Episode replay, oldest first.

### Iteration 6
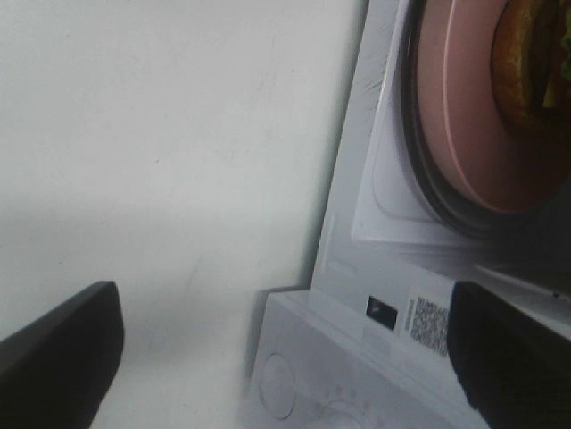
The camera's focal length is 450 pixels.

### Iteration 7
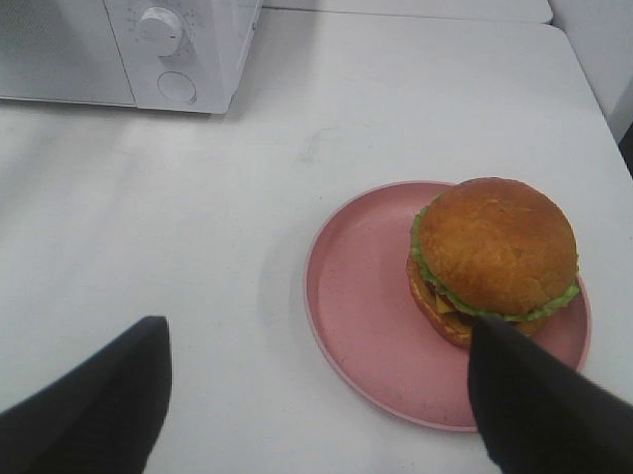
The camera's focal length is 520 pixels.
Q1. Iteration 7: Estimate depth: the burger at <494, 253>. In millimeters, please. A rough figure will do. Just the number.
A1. 325

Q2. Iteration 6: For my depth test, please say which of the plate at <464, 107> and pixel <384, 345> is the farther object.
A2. plate at <464, 107>

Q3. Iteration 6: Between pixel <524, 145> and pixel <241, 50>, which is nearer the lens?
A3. pixel <241, 50>

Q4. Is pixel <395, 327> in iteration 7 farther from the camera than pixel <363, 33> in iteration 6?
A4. Yes.

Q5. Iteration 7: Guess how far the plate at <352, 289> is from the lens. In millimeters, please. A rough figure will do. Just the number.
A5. 409

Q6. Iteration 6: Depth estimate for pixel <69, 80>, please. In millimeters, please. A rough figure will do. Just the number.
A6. 221

